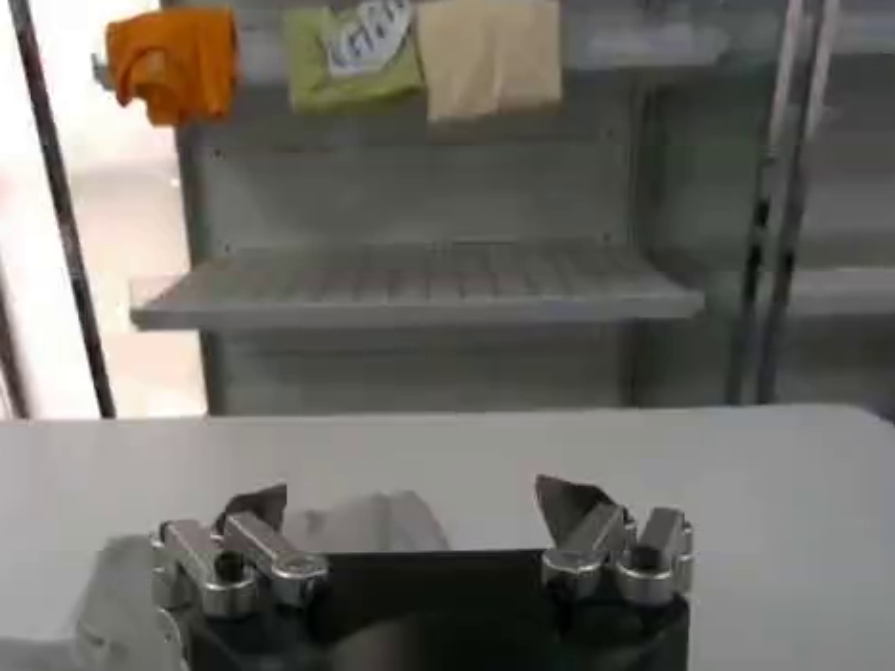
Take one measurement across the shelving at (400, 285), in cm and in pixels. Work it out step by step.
Physical size ≈ 93.1 cm
Edge pixels: (132, 292), (669, 279)
Size in the image = √((669 − 132)² + (292 − 279)²) = 537 px
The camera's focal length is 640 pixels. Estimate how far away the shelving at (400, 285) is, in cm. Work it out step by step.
Distance = focal length × physical size / size in the image = 640 × 93.1 / 537 = 111.0 cm
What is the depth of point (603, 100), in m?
1.222
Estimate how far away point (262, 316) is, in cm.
100.3
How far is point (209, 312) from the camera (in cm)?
100.6
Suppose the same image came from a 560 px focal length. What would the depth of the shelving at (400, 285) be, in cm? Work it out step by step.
Distance = focal length × physical size / size in the image = 560 × 93.1 / 537 = 97.1 cm
